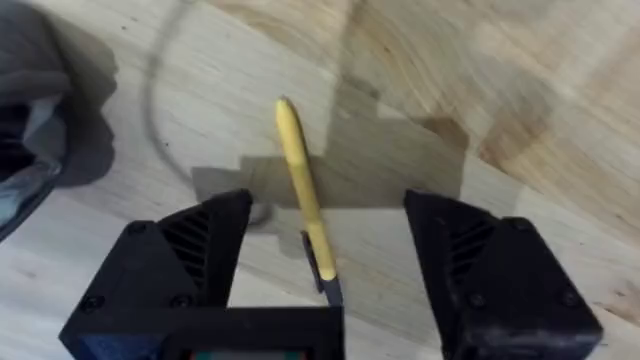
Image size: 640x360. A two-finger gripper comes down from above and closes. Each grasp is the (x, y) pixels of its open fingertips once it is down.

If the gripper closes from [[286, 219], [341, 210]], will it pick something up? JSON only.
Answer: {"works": true}

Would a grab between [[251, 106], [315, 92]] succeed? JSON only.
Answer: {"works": false, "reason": "slips"}

